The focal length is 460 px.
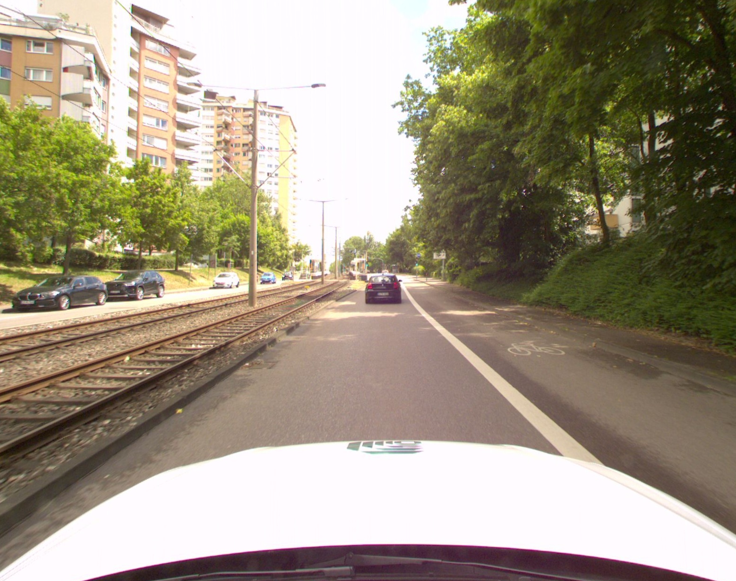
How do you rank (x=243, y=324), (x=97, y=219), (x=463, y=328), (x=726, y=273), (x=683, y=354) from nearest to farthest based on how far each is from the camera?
(x=683, y=354) → (x=726, y=273) → (x=463, y=328) → (x=243, y=324) → (x=97, y=219)

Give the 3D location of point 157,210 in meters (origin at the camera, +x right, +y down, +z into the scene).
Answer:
(-16.61, -6.33, 36.09)

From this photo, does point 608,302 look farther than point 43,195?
No

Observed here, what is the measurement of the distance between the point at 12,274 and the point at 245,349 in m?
23.9

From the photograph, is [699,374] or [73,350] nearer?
[699,374]

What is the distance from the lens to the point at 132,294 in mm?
24543

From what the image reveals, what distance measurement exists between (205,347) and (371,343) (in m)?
3.50

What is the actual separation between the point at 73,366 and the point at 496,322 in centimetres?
1029

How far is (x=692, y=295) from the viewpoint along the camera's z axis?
9.13 metres

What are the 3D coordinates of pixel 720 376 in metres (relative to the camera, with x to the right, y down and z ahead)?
(4.57, 1.09, 5.85)

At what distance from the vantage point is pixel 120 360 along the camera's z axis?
8328 millimetres

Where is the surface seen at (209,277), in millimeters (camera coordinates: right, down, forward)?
(-17701, -1493, 51397)

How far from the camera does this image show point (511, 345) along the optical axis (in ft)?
30.1

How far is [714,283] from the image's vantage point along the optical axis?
8.46 meters

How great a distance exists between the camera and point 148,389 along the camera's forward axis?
622 centimetres

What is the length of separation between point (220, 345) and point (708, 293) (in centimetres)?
1001

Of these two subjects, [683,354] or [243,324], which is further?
[243,324]

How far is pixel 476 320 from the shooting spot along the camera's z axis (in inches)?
541

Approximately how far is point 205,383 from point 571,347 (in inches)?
263

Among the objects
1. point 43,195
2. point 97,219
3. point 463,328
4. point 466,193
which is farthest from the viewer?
point 97,219

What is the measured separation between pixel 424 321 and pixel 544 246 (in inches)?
372

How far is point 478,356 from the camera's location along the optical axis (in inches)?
312

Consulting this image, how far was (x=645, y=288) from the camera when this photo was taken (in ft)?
36.9
